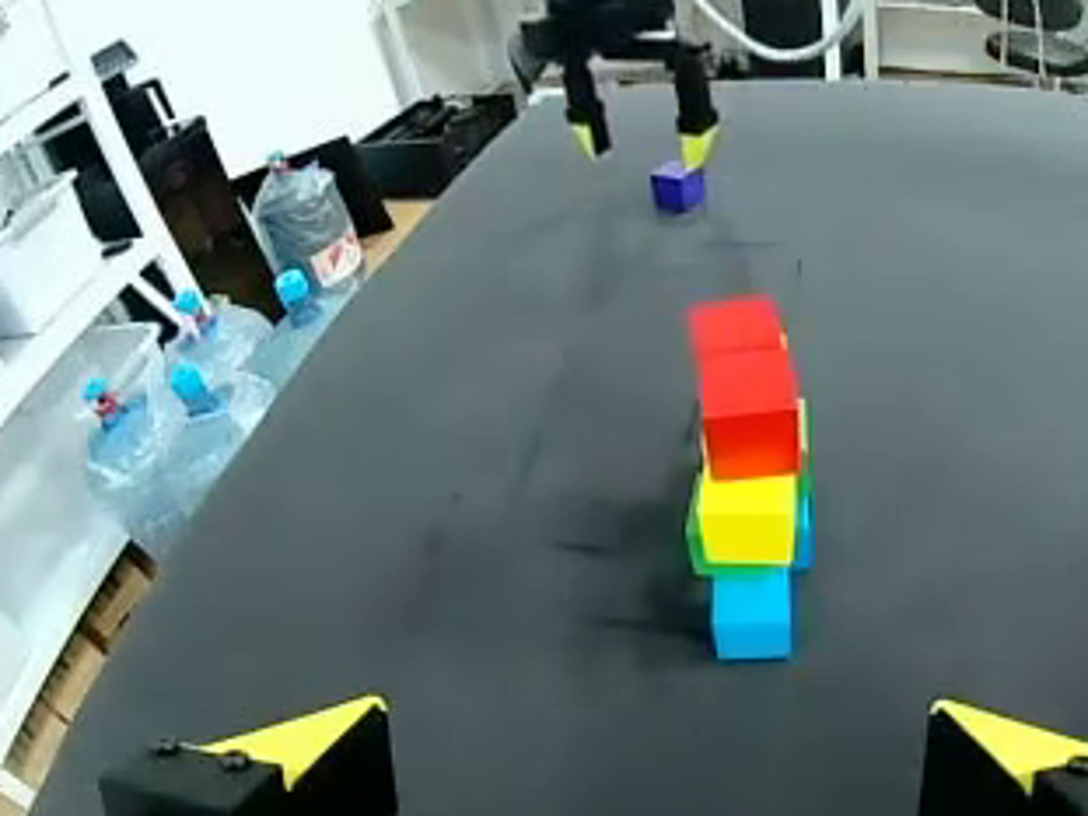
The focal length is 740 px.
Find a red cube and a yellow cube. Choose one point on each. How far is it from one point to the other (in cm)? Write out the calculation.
Red cube: pixel (746, 390), depth: about 23.2 cm
Yellow cube: pixel (746, 516), depth: about 24.0 cm
Offset across the image: about 4.1 cm
Depth offset = 24.0 - 23.2 = 0.8 cm
Total distance = sqrt(offset across the image^2 + depth offset^2) = sqrt(4.1^2 + 0.8^2) = 4.2 cm
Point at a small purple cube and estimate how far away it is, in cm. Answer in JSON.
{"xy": [676, 190], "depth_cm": 54.7}
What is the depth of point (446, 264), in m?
0.561
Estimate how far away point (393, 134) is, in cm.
249.0
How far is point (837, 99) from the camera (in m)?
0.700
